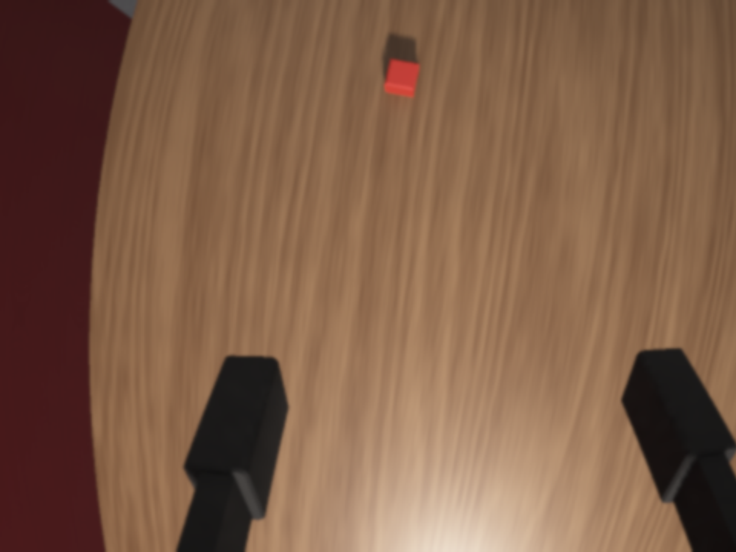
[request] how far away is the cube located at column 402, row 77 from pixel column 39, row 437
(A) 24.3 cm
(B) 74.0 cm
(C) 42.4 cm
(D) 129.0 cm
[reply] B
[request] Quick one: depth of the cube located at column 402, row 77?
(A) 68.7 cm
(B) 142.3 cm
(C) 16.0 cm
(D) 33.2 cm
[reply] D
[request] How far is pixel column 719, row 239 from me, looking through this camera?
(A) 33.8 cm
(B) 16.6 cm
(C) 68.7 cm
[reply] A
[request] the camera and pixel column 39, row 437 more than 40 cm apart?
(A) Yes
(B) No
[reply] A
